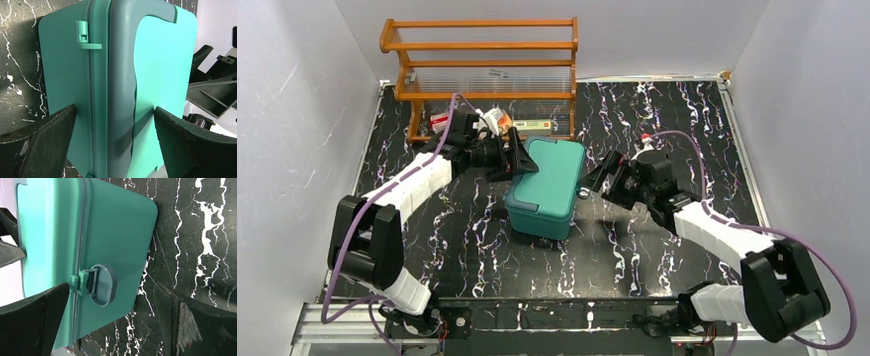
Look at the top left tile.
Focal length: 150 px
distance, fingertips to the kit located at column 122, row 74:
56 mm
